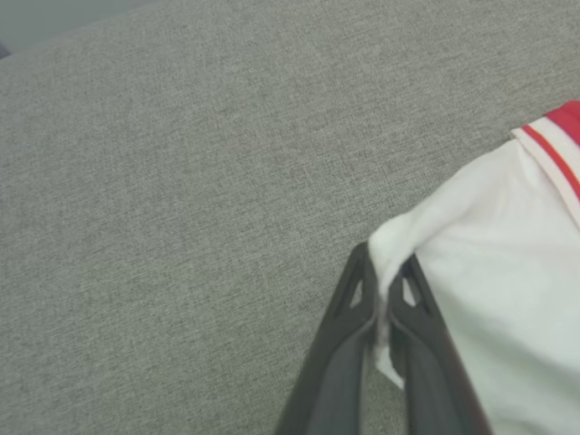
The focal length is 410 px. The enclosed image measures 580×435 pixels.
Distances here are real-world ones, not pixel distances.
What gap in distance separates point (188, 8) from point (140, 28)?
0.03 metres

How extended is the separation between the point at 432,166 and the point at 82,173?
15.9 centimetres

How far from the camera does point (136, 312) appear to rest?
0.575ft

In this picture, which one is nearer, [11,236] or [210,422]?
[210,422]

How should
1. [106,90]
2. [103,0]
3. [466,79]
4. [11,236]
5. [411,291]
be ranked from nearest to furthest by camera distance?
[411,291], [466,79], [11,236], [106,90], [103,0]

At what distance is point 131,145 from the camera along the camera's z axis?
0.21 metres

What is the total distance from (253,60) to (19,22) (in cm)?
40.6

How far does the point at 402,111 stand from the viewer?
0.584 feet

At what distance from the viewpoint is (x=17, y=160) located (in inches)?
8.76

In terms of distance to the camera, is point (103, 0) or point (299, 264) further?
point (103, 0)

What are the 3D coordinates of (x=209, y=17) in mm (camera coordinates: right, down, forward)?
(-43, -109, 235)

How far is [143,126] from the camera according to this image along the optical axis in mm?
209

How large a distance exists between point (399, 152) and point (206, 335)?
0.354 feet

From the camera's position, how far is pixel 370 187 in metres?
0.17

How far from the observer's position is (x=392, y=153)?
0.563 ft

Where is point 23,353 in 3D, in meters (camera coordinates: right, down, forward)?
(-0.107, 0.055, 0.183)

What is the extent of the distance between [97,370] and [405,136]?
156mm

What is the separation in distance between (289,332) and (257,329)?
0.041ft

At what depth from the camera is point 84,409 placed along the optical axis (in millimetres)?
168

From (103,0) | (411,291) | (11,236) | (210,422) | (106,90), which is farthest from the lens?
(103,0)

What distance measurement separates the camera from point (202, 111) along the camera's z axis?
8.04 inches

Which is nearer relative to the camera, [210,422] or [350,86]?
[210,422]

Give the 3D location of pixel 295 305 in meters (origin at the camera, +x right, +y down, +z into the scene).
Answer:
(0.003, 0.034, 0.159)
